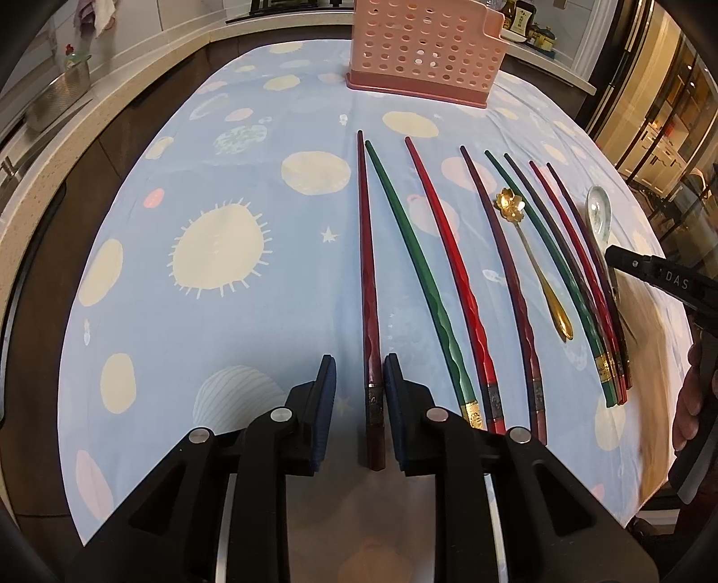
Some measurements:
1. Judging from the image, how far is the dark red chopstick at (370, 314) from the blue patterned tablecloth at (223, 179)?
The direct distance between the dark red chopstick at (370, 314) and the blue patterned tablecloth at (223, 179) works out to 0.147 m.
2. what depth is the dark red chopstick at (370, 314) at
The depth of the dark red chopstick at (370, 314) is 0.138 m.
3. Please report how much more distance separates the camera from point (554, 121) than from the blue patterned tablecloth at (223, 179).
Seen from the camera, point (554, 121) lies further off than the blue patterned tablecloth at (223, 179) by about 0.137 m.
4. From this vantage point, how far off is point (316, 283)?
Point (316, 283) appears at a camera distance of 0.144 m.
5. Say the depth of point (234, 149).
Point (234, 149) sits 0.192 m from the camera.
6. Looking at this photo, what's the depth of point (527, 169)?
The depth of point (527, 169) is 0.216 m.
7. Find the depth of point (388, 453).
The distance from the camera to point (388, 453) comes out to 0.109 m.
8. Estimate how far from the lens point (267, 270) is.
Point (267, 270) lies at roughly 0.145 m from the camera.
